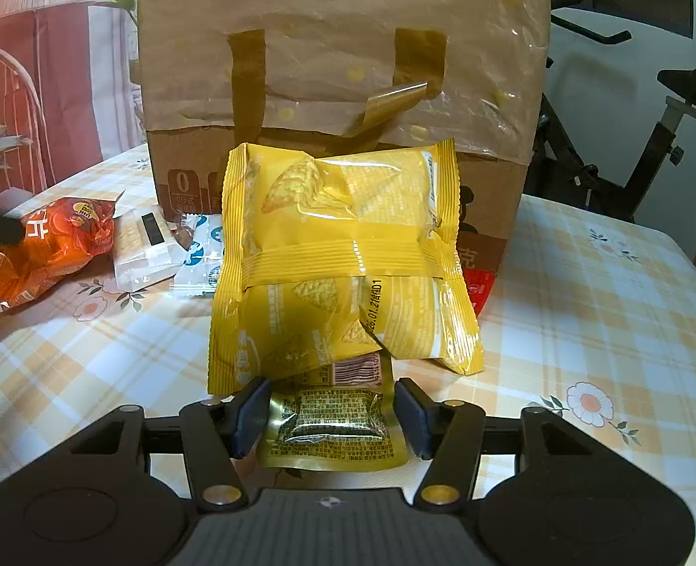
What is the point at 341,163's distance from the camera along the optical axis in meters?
0.159

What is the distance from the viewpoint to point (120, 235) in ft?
0.792

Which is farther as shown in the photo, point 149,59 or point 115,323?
point 149,59

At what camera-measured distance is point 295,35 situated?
0.616 ft

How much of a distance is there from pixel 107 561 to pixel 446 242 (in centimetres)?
16.1

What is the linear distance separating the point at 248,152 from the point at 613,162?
1356mm

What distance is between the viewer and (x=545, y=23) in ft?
0.476

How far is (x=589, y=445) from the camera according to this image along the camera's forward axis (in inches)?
2.51

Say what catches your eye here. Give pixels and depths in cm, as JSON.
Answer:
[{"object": "small gold sachet", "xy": [331, 427], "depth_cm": 11.5}, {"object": "white packet", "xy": [145, 251], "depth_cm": 22.2}, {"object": "yellow bag", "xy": [345, 261], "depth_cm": 13.5}, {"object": "box", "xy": [334, 67], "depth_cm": 19.4}, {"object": "checked cloth", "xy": [584, 316], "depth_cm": 22.0}]

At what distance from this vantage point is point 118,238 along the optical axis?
23.8 centimetres

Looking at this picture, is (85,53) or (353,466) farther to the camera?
(85,53)

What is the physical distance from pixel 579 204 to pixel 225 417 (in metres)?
1.124

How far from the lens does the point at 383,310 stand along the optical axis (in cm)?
13.3

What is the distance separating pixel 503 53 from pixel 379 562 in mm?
220

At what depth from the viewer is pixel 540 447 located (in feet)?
0.218

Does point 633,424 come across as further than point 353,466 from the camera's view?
Yes

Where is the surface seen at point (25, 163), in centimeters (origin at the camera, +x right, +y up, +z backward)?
(-51.3, 20.1, -40.1)

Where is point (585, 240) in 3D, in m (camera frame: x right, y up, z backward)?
(0.243, 0.045, -0.321)
